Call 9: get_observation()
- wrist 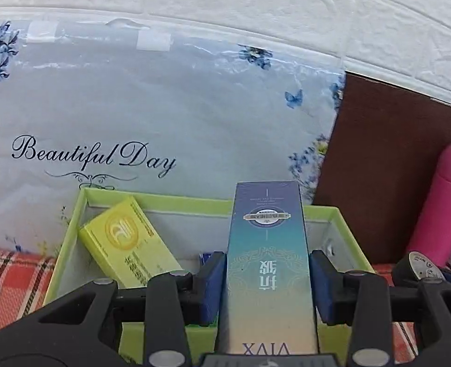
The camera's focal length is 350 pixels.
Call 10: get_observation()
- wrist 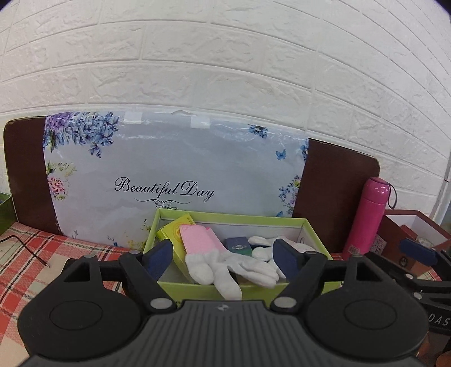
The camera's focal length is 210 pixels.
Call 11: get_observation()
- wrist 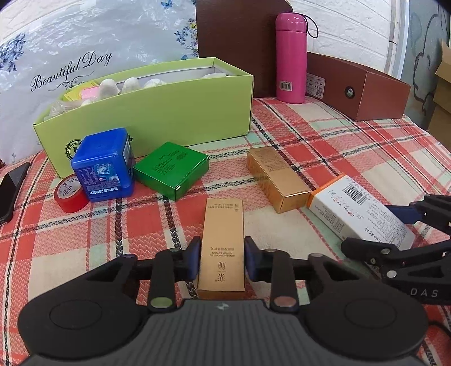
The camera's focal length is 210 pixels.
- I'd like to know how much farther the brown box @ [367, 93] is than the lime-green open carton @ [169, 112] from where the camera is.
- 7.8 centimetres
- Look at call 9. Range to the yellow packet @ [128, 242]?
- 31.0 centimetres
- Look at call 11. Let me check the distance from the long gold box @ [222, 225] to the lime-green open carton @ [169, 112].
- 15.3 centimetres
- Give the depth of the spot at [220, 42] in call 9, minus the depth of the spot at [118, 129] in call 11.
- 9.9 centimetres
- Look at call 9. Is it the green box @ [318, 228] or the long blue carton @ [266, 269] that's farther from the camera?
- The green box
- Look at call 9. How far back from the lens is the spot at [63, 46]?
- 26.9 centimetres
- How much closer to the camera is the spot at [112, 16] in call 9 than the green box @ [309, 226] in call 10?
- 8.5 centimetres
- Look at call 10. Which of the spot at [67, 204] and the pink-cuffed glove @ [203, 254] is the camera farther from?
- The spot at [67, 204]
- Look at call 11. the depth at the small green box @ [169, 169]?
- 20.8 centimetres
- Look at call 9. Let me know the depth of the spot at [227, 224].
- 37.2 centimetres
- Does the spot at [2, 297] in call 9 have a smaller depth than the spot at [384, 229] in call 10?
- Yes
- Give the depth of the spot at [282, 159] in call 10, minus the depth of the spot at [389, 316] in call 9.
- 27.2 centimetres
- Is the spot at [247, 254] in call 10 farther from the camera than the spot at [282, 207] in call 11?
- Yes
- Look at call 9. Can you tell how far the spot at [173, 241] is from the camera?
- 37.5 centimetres
